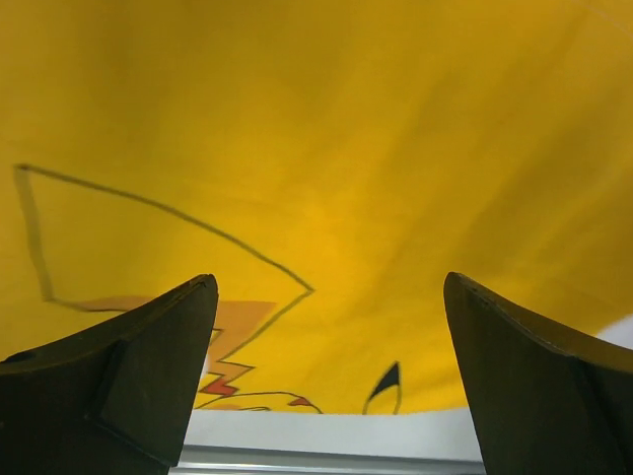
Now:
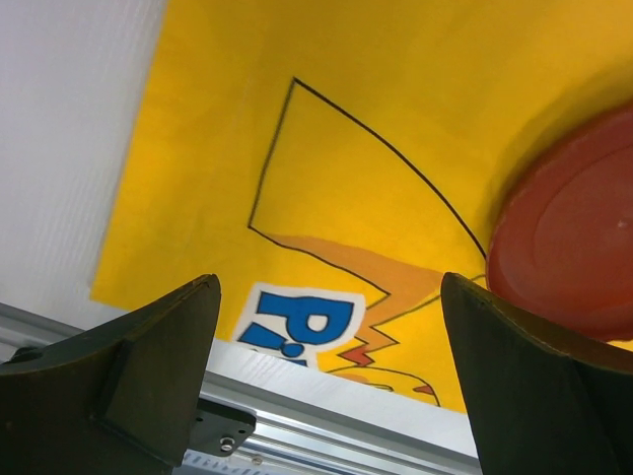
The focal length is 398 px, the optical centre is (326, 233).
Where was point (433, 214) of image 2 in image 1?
[230, 255]
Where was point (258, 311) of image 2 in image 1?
hidden
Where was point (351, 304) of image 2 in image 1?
hidden
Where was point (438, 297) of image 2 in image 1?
[271, 323]
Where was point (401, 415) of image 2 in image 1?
[288, 427]
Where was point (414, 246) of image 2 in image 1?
[225, 285]
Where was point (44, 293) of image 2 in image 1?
out of view
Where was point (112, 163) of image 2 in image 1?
out of view
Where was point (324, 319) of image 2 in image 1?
hidden
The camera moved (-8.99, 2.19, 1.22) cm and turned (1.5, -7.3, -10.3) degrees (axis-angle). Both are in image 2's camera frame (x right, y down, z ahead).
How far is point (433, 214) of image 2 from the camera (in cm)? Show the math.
In image 1: (230, 255)
Lens distortion: small
With the camera's turn undone = (230, 255) rotated by (-1.5, 7.3, 10.3) degrees = (279, 252)
Disparity in x = 279 − 433 = -154 px
Pixels from centre = 279 − 326 = -47 px
Depth = (focal length × move right − pixels from centre × move ahead) / disparity = (398 × (-8.99) − (-47) × 1.22) / (-154) = (-3578.02 − (-57.34)) / (-154) = -3520.68 / (-154) = 22.9 cm
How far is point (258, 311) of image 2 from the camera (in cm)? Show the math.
In image 1: hidden, so can't triangulate
Depth by eye ≈ 27.5 cm
